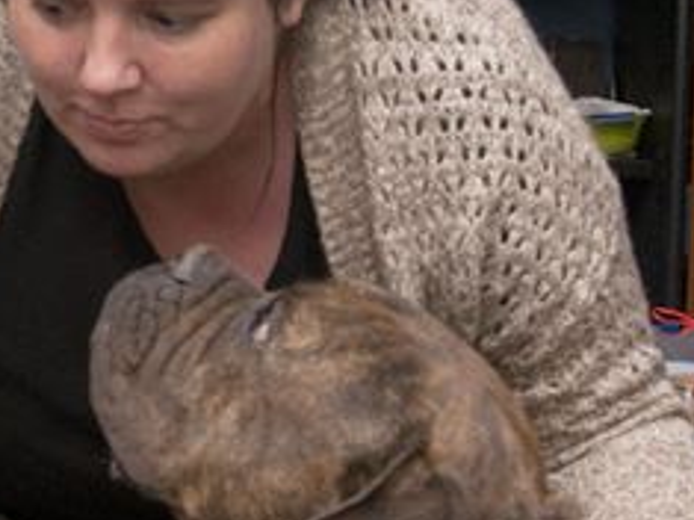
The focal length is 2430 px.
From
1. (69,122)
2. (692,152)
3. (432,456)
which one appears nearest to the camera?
(432,456)

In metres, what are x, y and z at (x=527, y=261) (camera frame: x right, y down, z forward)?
(0.18, 0.00, 2.52)

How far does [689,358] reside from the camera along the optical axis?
5.15 m

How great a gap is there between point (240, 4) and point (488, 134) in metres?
0.32

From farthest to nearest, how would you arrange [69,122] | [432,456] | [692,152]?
[692,152]
[69,122]
[432,456]

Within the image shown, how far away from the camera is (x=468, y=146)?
2.48m

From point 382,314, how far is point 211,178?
571 mm

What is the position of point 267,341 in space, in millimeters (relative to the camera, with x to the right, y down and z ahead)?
(-70, 71, 2125)

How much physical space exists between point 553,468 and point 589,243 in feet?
0.84

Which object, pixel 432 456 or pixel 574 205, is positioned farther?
pixel 574 205

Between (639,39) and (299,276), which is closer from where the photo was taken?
(299,276)

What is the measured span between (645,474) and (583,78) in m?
4.37

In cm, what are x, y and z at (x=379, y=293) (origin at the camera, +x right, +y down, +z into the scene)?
(3, 3, 222)

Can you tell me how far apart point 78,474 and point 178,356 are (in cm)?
65

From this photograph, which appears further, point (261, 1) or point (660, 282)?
point (660, 282)

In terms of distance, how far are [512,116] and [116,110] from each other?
0.42 m

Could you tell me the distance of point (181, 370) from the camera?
7.07 ft

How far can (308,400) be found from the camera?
6.78ft

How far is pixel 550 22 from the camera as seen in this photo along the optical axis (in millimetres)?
6969

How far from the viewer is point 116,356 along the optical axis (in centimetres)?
223

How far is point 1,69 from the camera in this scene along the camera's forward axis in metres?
2.57

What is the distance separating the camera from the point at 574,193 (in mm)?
2554

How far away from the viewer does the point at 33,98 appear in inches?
104
